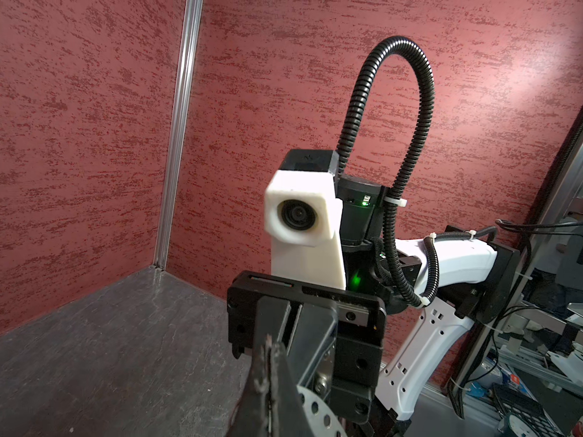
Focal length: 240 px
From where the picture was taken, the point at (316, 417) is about 127 mm away.
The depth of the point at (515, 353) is 1033 mm.
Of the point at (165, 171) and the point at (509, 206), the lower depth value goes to the point at (509, 206).
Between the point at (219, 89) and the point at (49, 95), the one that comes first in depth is the point at (49, 95).
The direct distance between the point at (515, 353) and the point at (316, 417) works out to 1298 mm.
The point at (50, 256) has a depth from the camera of 534 mm.
